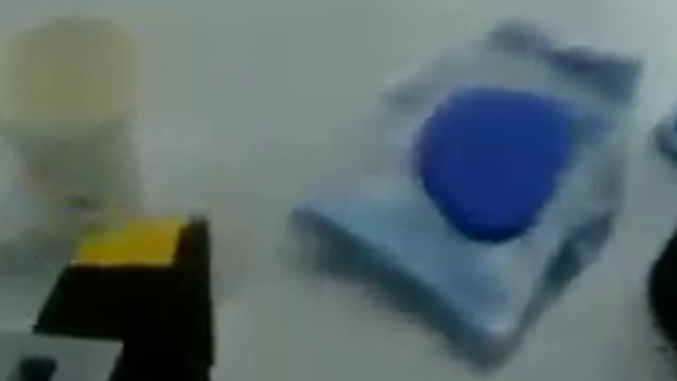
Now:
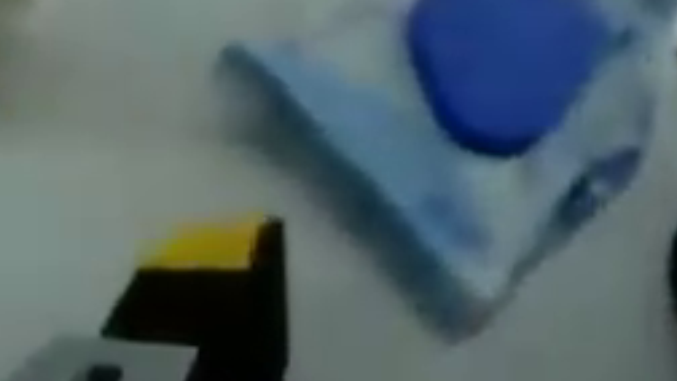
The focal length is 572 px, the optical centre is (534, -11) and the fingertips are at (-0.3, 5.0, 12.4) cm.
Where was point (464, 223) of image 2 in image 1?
[482, 290]
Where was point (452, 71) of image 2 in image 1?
[456, 184]
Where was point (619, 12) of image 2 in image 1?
[581, 106]
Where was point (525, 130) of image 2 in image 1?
[518, 217]
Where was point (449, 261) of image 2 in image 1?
[474, 318]
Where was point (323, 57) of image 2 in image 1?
[361, 196]
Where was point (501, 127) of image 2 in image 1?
[499, 218]
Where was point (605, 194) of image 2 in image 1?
[588, 253]
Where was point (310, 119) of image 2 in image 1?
[359, 240]
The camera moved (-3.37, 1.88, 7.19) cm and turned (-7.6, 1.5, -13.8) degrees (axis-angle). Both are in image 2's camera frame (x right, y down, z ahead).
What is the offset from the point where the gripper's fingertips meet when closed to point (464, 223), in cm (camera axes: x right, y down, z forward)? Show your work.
Same point in image 1: (482, 290)
Lens distortion: too large to triangulate
Depth ≈ 16.2 cm
Right of the camera ≈ -2.1 cm
Down from the camera ≈ 7.1 cm
From the fingertips = (right, down, depth) - fingertips = (-2.1, 7.1, 16.2) - (-0.3, 5.0, 12.4) = (-1.8, 2.1, 3.8) cm
Between the fingers? no
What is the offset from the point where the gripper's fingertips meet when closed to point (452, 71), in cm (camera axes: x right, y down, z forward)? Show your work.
Same point in image 1: (456, 184)
Lens distortion: too large to triangulate
Depth ≈ 19.9 cm
Right of the camera = (x - centre x) × depth / focal length = (452 - 534) × 19.9 / 572 = -2.9 cm
Down from the camera = (y - centre y) × depth / focal length = (71 - (-11)) × 19.9 / 572 = 2.9 cm
From the fingertips = (right, down, depth) - fingertips = (-2.9, 2.9, 19.9) - (-0.3, 5.0, 12.4) = (-2.6, -2.1, 7.5) cm
Between the fingers? no
